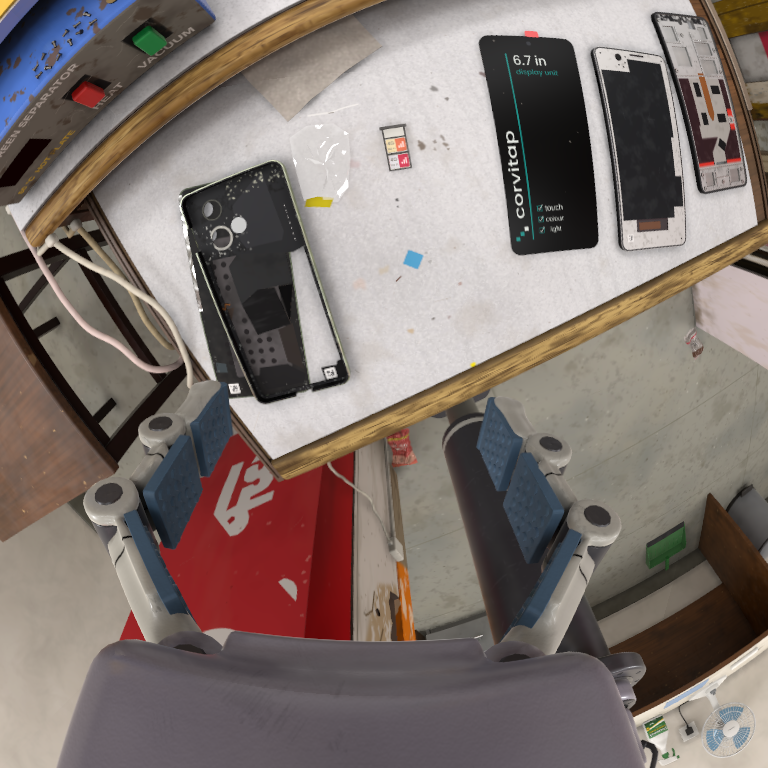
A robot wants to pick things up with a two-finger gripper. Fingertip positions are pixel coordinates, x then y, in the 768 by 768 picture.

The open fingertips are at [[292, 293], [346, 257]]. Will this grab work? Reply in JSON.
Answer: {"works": true}

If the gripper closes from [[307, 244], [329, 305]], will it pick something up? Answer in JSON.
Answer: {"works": false, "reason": "too_narrow"}

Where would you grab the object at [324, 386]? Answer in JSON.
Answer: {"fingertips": [[298, 279], [335, 268]]}

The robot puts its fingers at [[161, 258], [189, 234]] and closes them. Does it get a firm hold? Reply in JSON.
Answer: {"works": false, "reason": "misses"}

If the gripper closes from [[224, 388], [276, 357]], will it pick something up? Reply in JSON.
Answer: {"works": true}

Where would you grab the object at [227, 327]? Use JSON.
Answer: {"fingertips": [[217, 343], [248, 324]]}

